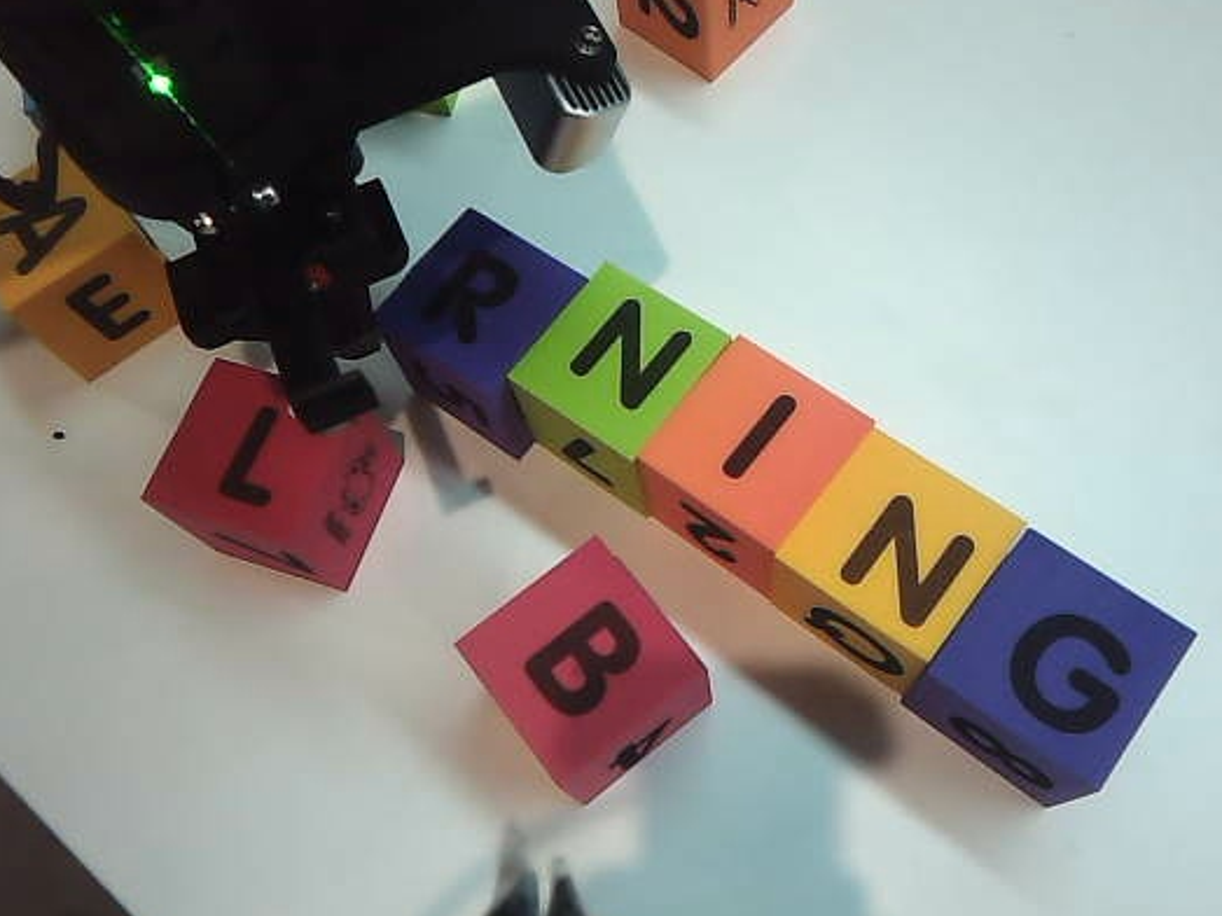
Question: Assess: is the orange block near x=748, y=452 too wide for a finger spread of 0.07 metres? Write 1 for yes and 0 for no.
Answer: 0

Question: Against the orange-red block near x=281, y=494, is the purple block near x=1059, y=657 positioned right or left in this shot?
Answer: Right

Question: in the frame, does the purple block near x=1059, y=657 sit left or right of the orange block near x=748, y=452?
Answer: Right

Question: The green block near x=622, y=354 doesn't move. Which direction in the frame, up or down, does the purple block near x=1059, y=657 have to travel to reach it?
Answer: Up

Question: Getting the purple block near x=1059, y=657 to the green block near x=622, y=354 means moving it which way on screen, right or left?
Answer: Left

